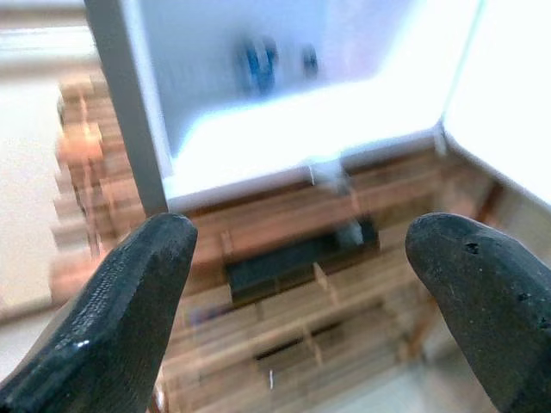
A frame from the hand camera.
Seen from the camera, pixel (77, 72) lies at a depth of 57.7 cm.
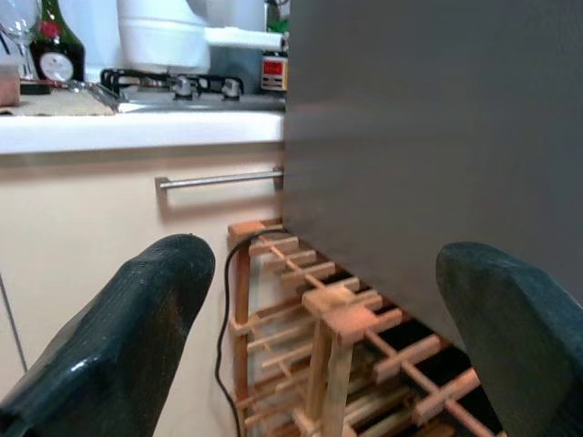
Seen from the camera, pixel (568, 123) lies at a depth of 23.4 cm.
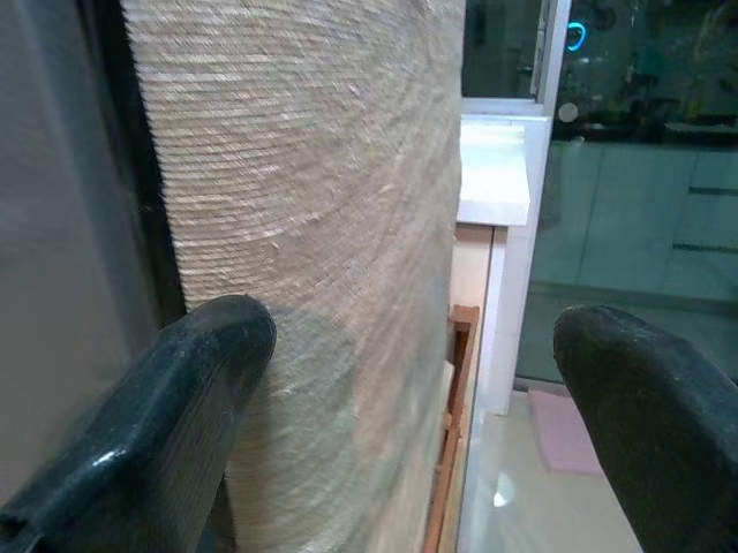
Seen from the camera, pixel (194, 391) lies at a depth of 6.6 cm.
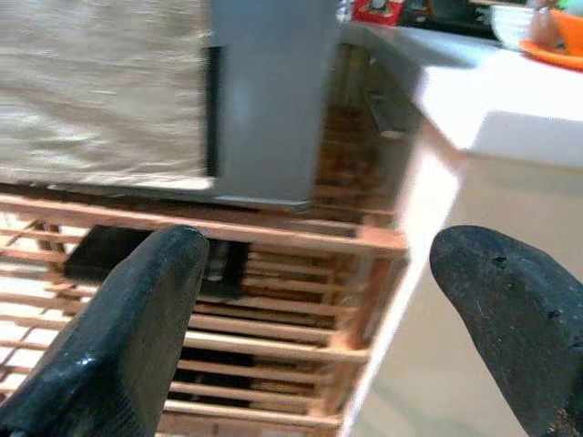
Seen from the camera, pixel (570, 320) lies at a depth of 6.1 cm.
